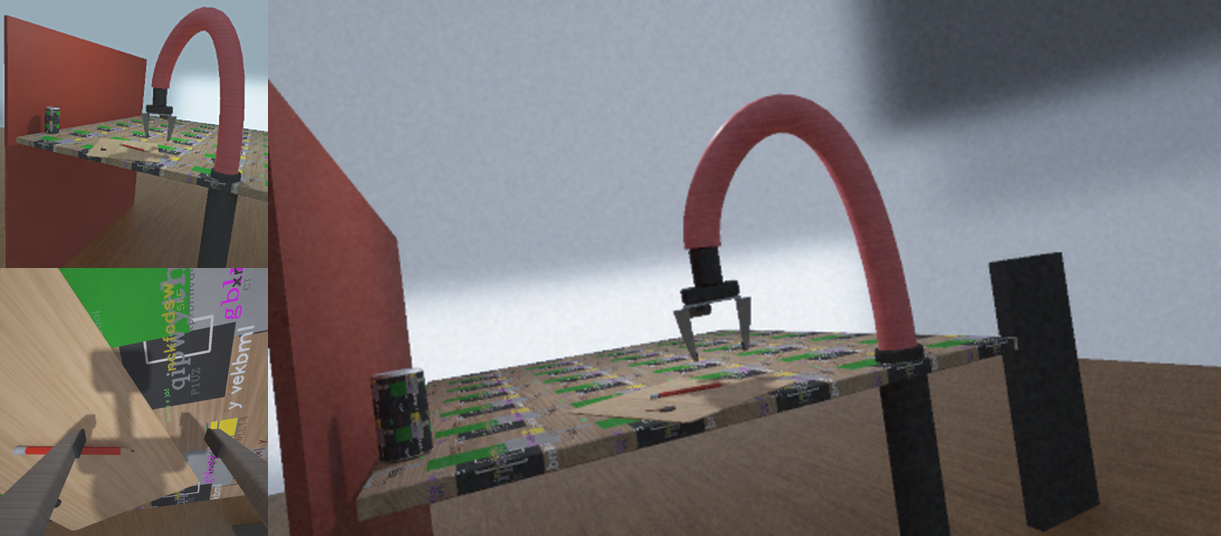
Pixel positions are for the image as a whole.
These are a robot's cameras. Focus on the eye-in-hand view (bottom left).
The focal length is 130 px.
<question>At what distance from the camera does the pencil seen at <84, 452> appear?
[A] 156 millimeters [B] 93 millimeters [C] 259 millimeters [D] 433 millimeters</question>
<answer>A</answer>
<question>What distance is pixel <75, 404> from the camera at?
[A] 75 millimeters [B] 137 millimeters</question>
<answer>B</answer>
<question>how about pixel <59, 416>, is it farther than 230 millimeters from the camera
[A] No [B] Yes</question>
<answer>A</answer>
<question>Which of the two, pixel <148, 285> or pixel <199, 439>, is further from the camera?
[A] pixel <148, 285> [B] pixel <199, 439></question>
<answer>B</answer>
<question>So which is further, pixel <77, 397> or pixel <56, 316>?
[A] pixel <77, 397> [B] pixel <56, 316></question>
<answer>A</answer>
